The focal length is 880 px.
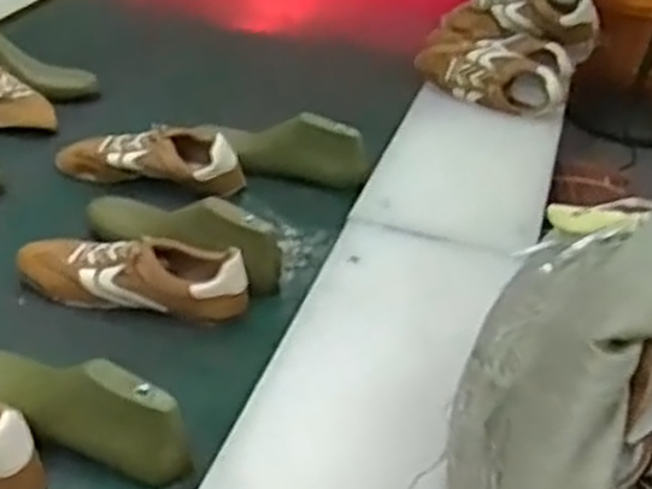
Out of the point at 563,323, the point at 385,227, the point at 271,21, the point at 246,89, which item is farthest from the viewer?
the point at 271,21

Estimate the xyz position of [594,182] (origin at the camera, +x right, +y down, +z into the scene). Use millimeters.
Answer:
(496, -115, 1645)

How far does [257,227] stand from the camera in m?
1.054

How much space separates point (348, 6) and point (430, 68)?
625mm

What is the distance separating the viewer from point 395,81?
4.992ft

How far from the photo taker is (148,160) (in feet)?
4.026

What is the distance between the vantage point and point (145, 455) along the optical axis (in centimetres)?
81.2

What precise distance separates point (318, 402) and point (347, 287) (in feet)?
0.649

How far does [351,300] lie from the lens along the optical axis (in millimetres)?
1009

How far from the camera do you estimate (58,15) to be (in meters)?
1.688

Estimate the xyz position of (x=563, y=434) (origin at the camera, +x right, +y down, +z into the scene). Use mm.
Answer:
(151, 121, 567)

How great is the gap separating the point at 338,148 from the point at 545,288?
0.592m

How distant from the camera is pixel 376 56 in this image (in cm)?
150.9

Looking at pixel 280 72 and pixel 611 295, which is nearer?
pixel 611 295

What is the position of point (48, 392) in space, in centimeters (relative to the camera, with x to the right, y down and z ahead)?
(-26.0, 13.8, 81.9)

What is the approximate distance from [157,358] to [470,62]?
79.1 cm

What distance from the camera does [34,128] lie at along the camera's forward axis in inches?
55.01

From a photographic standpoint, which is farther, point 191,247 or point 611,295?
point 191,247

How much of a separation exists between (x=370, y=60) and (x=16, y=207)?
0.641m

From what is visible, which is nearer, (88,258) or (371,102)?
(88,258)

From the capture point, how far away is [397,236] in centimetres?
111.8

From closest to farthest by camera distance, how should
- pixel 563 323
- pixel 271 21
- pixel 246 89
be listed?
1. pixel 563 323
2. pixel 246 89
3. pixel 271 21

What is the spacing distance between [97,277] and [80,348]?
0.087 m
